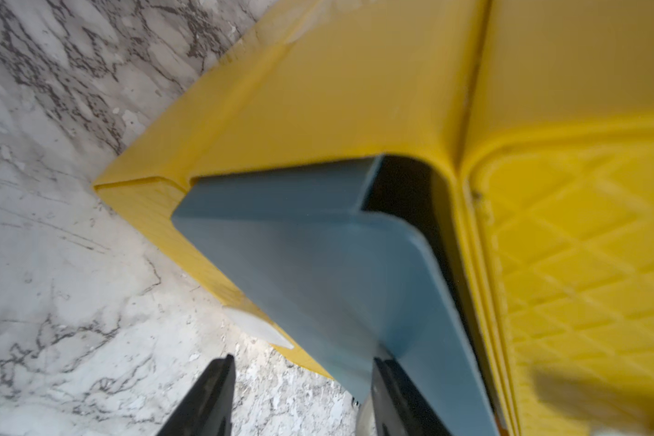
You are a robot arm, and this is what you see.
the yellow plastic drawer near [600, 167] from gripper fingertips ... 0.09 m
